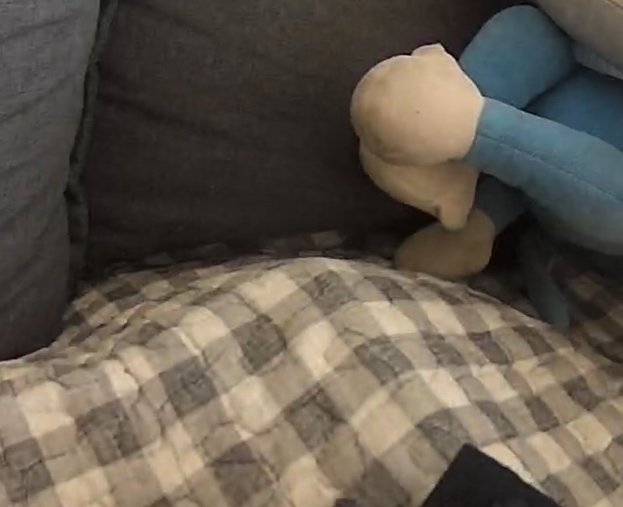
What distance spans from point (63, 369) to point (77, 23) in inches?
5.41

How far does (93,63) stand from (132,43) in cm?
2.0

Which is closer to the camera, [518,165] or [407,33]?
[518,165]

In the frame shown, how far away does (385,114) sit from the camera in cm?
25.2

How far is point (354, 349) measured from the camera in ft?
0.729

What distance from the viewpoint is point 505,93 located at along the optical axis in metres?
0.314

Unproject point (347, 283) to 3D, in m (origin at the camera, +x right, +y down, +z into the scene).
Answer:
(0.014, 0.011, 0.249)

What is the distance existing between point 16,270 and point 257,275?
9.8 centimetres

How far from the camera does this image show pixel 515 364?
26.2cm

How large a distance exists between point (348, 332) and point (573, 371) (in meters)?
0.112

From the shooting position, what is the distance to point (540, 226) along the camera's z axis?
0.378 meters

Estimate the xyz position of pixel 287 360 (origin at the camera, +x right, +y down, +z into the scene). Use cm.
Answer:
(-0.8, 3.6, 22.2)

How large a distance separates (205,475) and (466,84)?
0.605 feet

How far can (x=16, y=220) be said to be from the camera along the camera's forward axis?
0.237 m

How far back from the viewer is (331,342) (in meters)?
0.226

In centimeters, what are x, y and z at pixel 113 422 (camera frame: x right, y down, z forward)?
(-6.5, 5.1, 19.7)

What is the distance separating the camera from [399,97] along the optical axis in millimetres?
251

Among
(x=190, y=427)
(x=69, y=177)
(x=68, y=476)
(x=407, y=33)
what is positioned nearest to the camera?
(x=68, y=476)

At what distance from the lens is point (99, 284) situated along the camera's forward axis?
0.335 m

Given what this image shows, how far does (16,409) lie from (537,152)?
220mm

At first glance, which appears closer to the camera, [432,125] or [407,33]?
[432,125]

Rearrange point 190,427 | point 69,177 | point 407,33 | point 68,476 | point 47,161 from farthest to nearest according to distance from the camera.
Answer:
point 407,33
point 69,177
point 47,161
point 190,427
point 68,476

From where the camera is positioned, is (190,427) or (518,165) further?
(518,165)
